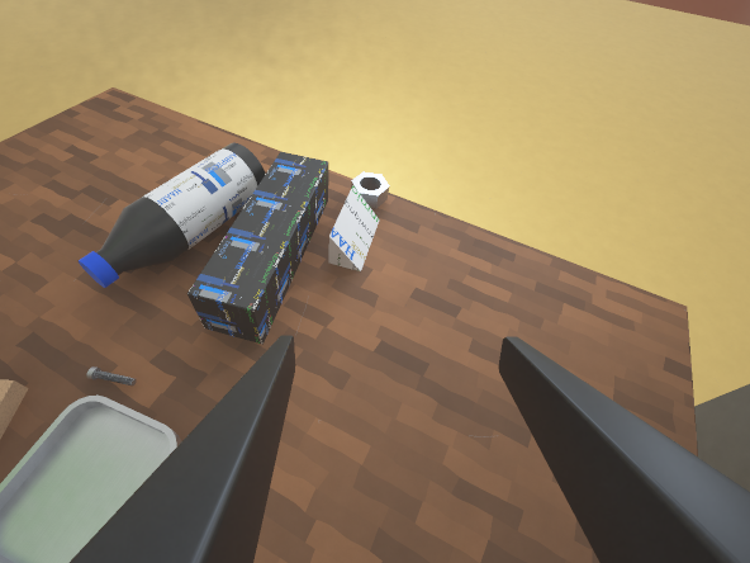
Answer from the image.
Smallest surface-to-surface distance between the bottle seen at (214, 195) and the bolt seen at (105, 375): 6.6 cm
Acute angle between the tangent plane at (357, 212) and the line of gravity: 41°
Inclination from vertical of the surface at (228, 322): 0°
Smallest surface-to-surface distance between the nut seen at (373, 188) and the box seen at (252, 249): 2.9 cm
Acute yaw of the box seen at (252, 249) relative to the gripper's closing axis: 76°
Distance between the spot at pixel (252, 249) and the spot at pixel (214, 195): 8.5 cm
